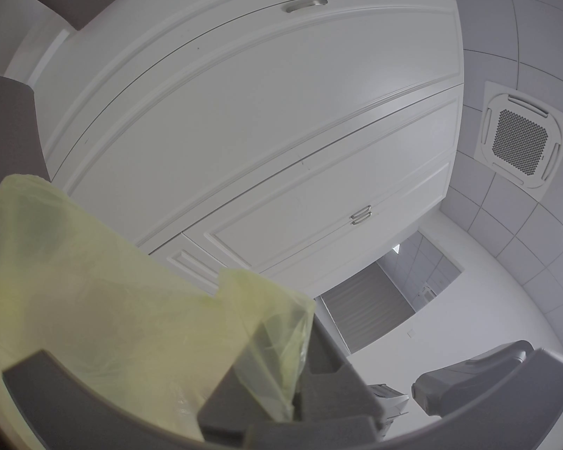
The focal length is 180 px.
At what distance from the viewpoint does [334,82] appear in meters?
0.38

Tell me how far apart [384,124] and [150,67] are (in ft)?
2.21

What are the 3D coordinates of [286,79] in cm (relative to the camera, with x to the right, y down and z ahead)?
(0.9, -34.2, 35.2)

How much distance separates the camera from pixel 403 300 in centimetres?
493.7

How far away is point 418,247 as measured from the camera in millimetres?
3239

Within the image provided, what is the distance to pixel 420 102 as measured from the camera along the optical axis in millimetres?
468

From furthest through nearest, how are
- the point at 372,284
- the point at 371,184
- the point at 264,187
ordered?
the point at 372,284, the point at 371,184, the point at 264,187

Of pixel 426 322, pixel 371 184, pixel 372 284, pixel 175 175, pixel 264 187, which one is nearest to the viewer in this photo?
pixel 175 175

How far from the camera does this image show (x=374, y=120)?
1.578 ft

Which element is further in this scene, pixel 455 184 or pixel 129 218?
pixel 455 184

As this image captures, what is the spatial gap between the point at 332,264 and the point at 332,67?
0.89 metres

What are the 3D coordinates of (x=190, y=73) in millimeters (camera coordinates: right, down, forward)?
(-199, -317, 286)

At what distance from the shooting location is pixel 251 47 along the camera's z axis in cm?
28.3

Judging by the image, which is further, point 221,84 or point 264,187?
point 264,187

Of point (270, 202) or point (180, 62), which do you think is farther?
point (270, 202)

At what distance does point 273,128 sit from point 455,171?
95.59 inches

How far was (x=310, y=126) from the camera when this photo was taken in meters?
0.45

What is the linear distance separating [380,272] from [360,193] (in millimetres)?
6152

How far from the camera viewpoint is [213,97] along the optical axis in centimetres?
33.7

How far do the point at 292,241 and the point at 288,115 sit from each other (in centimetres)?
47.8

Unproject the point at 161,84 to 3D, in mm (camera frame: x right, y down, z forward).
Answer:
(-262, -293, 281)

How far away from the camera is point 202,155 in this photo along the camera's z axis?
41.8 cm

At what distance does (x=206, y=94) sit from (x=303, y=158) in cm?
31.1
